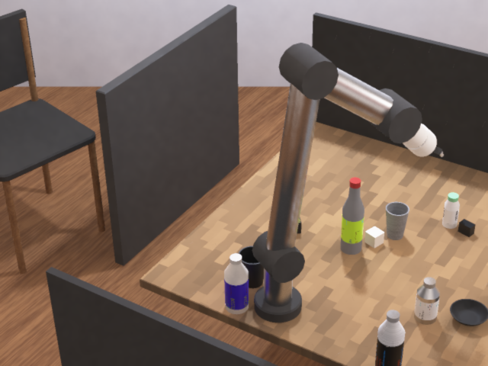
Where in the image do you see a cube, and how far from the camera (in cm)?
(374, 237), 266.1 cm

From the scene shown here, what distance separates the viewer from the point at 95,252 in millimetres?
3787

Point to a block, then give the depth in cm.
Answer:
(467, 228), 270.9 cm

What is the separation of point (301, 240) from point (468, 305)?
511 mm

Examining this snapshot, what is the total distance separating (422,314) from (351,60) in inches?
38.48

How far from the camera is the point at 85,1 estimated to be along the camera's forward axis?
465.8 centimetres

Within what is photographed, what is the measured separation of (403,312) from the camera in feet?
8.077

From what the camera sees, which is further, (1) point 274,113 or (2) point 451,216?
(1) point 274,113

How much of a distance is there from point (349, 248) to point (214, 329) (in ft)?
3.052

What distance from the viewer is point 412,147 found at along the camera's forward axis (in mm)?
2346

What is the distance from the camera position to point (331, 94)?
2136mm

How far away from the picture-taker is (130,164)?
353.8cm

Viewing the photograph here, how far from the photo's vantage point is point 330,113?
10.521 ft

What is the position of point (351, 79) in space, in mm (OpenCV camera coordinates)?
(244, -233, 2150)

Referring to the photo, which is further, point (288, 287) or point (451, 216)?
point (451, 216)

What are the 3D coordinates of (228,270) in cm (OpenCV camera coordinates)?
(-4.0, 22.1, 240.7)

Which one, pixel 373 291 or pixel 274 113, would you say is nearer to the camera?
pixel 373 291

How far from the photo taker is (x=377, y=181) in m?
2.954

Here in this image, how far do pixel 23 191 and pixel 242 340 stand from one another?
133.8 cm
